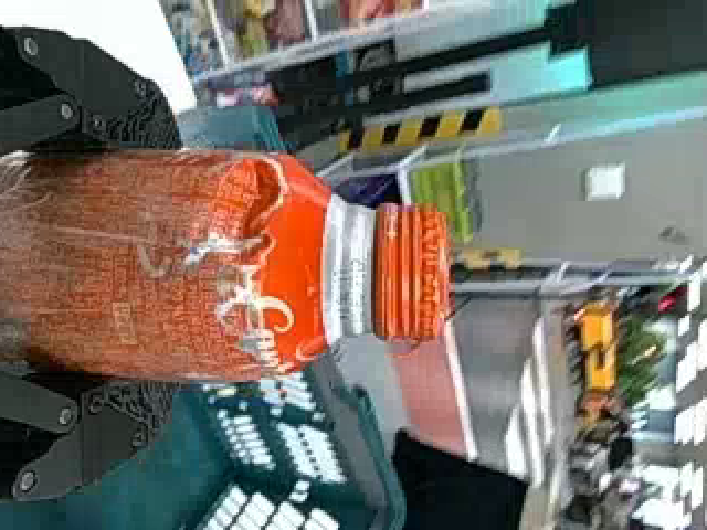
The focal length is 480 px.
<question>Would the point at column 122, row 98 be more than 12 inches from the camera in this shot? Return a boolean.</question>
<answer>False</answer>
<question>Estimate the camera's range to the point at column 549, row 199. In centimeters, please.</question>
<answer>The camera is 201.1 centimeters from the point at column 549, row 199.</answer>
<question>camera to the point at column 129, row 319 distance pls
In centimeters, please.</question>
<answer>It's roughly 12.3 centimeters from the lens.</answer>
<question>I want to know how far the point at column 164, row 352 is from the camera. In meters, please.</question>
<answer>Maybe 0.126 meters.</answer>
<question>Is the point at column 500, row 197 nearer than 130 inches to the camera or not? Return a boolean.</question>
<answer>True</answer>
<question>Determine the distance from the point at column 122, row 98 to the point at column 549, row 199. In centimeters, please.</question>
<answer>Best guess: 208.6 centimeters.</answer>
